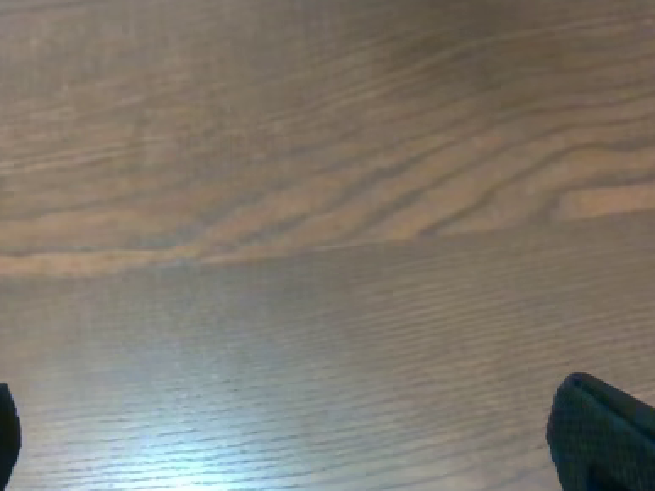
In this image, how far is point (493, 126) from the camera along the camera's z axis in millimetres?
351

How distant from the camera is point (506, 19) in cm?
35.7

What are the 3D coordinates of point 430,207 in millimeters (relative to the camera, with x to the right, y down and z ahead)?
(63, -24, 348)

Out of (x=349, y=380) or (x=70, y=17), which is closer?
(x=349, y=380)

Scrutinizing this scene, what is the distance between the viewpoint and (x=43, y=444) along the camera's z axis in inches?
13.50

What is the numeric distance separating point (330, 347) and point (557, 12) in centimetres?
25.6

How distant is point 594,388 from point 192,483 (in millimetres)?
305

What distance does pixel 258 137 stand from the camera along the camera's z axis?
355mm

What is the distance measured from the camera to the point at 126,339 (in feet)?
1.138

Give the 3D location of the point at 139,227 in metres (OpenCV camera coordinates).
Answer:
(-0.124, -0.012, 0.352)

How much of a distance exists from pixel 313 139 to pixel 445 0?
0.125 m

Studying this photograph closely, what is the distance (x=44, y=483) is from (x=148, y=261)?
0.512 ft

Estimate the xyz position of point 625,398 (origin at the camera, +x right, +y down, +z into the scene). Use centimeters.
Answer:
(4.3, 2.2, 8.5)

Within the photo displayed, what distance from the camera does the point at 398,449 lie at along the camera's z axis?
0.337m

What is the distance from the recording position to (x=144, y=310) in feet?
1.142

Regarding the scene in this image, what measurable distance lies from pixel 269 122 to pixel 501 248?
0.165 meters

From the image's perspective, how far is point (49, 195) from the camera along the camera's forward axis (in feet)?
1.167

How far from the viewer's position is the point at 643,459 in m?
0.077

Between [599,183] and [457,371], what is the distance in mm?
143
